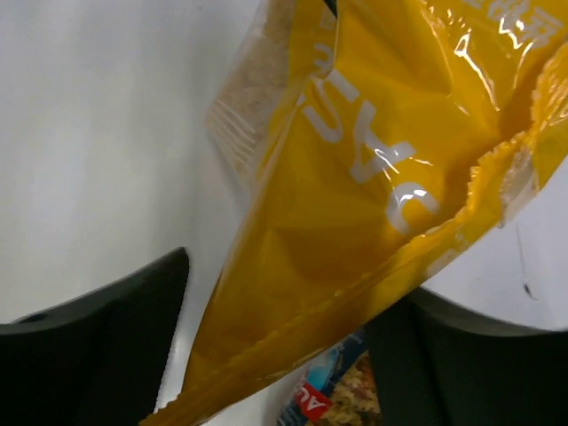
Compute the depth of the surface at x=43, y=348 in camera coordinates. Answer in millimeters. Number only.
Answer: 60
The surface at x=202, y=42 is how far from the surface at x=125, y=371 in millimeters? Number only.
Answer: 342
What's the distance from my viewpoint to the surface at x=386, y=402 in millimeters? Number only.
Answer: 105
Depth of the surface at x=202, y=42 minus depth of the surface at x=3, y=95 in millimeters? Number only.
Answer: 56
Depth-wise, which is further back, the surface at x=151, y=49 or the surface at x=125, y=371?
Answer: surface at x=151, y=49
In this photo, does the surface at x=170, y=247 lie less than 740 millimetres from the point the shot was taken from?
Answer: yes
